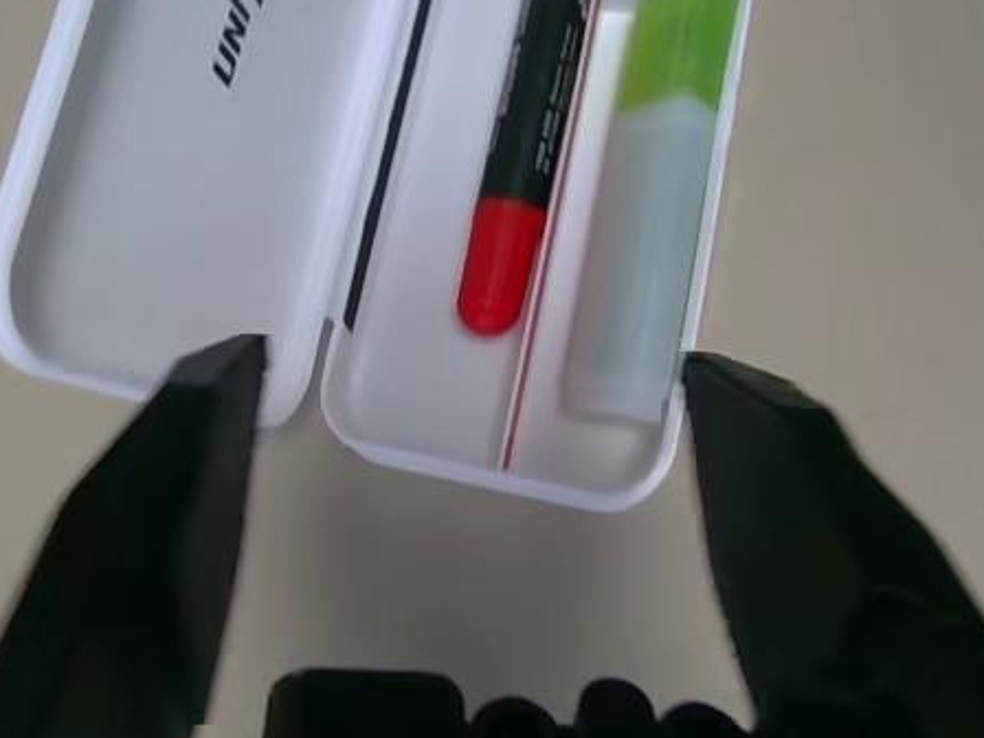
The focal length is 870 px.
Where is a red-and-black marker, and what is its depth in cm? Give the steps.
Pixel: (539, 84)
Edges: (501, 102), (567, 117)
Size in pixels = sqrt((567 - 501)^2 + (117 - 102)^2) = 68 px
Physical size ≈ 1.7 cm
Depth = focal length * physical size / size in pixels = 870 * 1.7 / 68 = 21.8 cm
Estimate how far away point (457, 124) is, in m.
0.234
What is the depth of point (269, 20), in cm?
20.3
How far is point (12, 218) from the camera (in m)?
0.149
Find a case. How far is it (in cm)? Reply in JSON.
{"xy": [251, 146], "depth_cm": 20.1}
